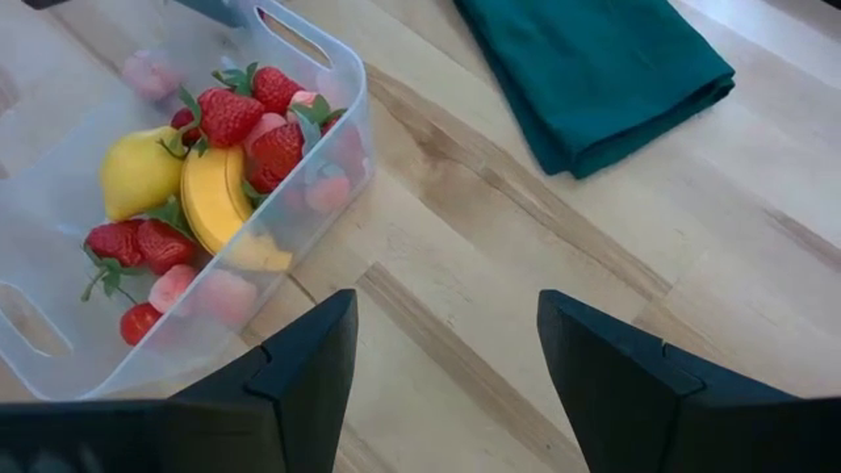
forward gap from fingertips along the approach axis to the tupperware seen at (79,344): 5 inches
range to the banana seen at (217,197) from gripper tips: 7 inches
fingers to the lemon seen at (138,172) forward along the approach axis: 6 inches
offset from gripper axis to the lemon seen at (138,172): Left: 7 inches, up: 0 inches
